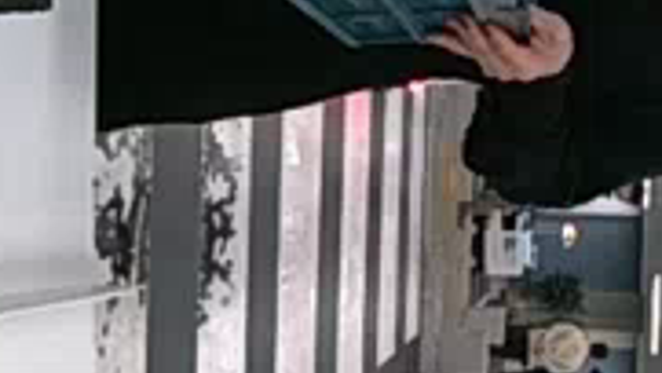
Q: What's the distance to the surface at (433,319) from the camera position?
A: 684.1 centimeters
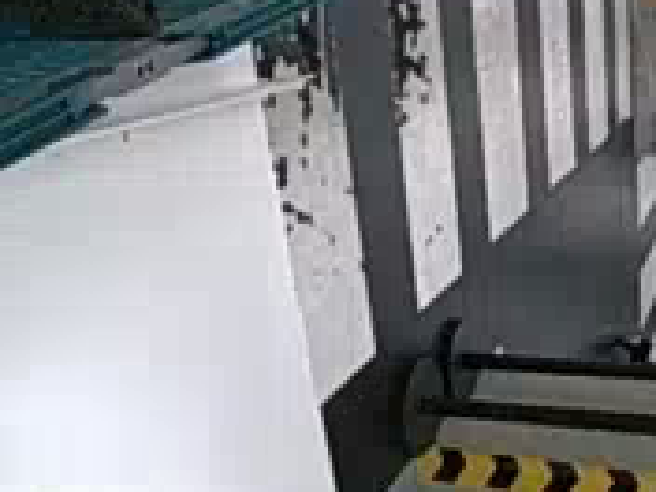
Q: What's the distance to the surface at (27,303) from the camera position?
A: 45.3 centimeters
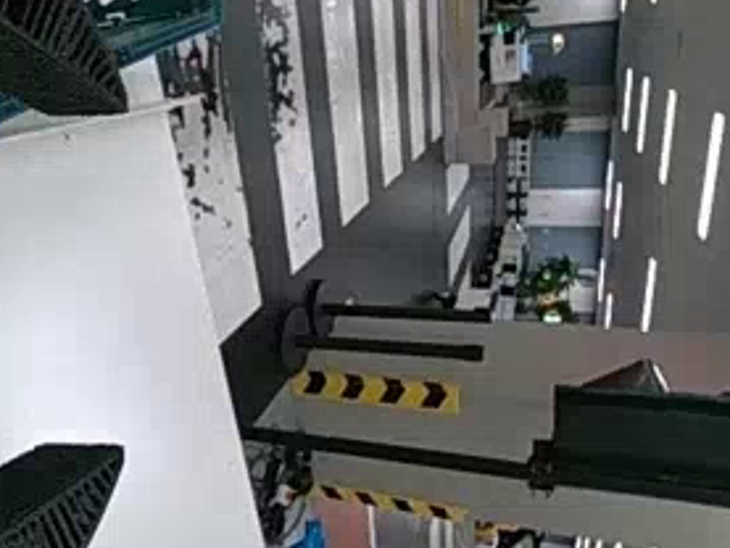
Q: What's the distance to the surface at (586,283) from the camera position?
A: 1415.5 centimeters
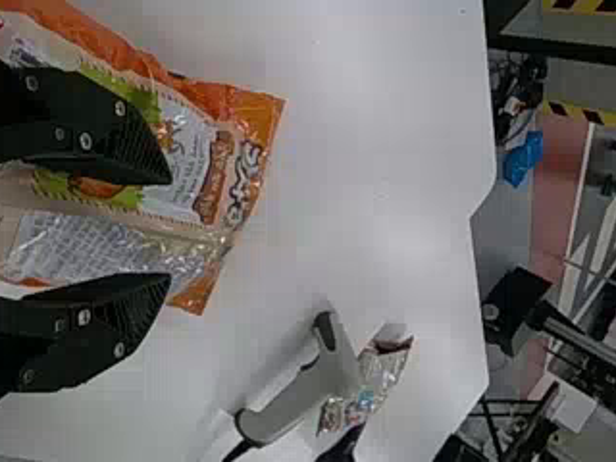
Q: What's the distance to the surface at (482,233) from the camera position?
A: 278.1 centimeters
